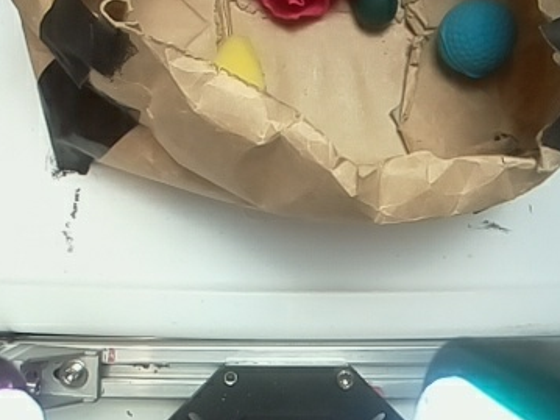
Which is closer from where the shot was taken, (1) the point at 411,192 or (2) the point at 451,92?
(1) the point at 411,192

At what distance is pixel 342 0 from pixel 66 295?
236 mm

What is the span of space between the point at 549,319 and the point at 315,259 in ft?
0.472

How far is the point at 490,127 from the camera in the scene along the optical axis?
29.8 cm

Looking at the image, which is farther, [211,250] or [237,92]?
[211,250]

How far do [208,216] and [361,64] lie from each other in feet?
0.405

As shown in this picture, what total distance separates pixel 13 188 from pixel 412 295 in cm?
24.5

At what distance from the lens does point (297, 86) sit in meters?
0.293

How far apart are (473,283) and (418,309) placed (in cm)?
3.7

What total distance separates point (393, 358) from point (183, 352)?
12.4 centimetres

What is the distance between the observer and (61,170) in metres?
0.295

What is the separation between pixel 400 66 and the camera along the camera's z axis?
30.1 centimetres

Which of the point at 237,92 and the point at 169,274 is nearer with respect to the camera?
the point at 237,92

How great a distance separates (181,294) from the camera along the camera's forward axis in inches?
11.70

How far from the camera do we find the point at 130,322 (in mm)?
293

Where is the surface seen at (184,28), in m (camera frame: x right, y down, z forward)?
(-0.053, -0.103, 0.288)

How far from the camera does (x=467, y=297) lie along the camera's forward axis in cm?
31.3

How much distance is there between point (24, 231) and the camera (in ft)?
0.951

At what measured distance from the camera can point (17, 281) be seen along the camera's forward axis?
287mm

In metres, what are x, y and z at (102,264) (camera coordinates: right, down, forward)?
(-0.104, 0.032, 0.293)

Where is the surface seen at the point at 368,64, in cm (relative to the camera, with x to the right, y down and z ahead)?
(5.1, -8.3, 30.0)
